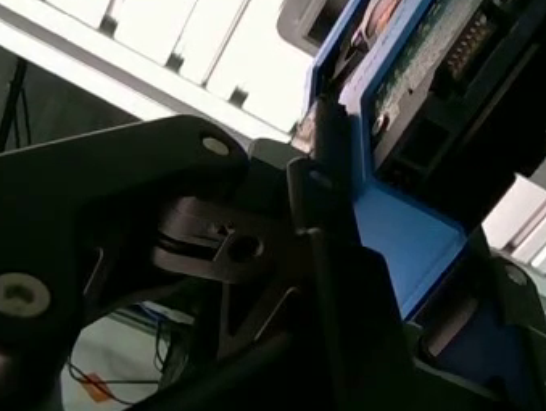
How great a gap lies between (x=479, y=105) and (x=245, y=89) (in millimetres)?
260

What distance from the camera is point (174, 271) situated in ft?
0.36

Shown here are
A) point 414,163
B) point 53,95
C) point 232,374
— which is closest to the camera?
point 232,374

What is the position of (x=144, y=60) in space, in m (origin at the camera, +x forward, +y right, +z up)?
(0.363, -0.071, 0.080)

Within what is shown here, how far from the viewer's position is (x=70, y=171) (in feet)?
0.30

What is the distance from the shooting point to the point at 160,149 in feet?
0.34

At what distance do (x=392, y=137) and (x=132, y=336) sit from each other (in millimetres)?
1338

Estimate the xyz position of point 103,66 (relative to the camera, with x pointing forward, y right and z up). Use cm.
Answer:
(37.0, -9.4, 7.8)

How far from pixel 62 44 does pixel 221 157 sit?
0.29 m

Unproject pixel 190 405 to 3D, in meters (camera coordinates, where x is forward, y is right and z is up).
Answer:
(0.070, -0.009, -0.022)

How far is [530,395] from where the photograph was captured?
0.282 ft

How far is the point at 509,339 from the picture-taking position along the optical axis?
10.1cm

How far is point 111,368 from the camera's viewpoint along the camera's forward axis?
1.45 m

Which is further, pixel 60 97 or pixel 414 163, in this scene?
pixel 60 97

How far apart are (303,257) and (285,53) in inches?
10.77

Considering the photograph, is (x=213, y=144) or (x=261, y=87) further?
(x=261, y=87)

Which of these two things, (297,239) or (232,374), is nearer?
(232,374)

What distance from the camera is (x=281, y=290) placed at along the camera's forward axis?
0.319 feet

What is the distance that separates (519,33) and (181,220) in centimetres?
6.7

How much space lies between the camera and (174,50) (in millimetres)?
361

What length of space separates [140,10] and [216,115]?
0.07 meters

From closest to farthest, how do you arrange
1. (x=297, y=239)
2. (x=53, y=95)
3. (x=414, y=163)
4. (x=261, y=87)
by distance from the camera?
(x=297, y=239) < (x=414, y=163) < (x=261, y=87) < (x=53, y=95)

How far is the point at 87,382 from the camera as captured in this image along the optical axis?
145.9 centimetres
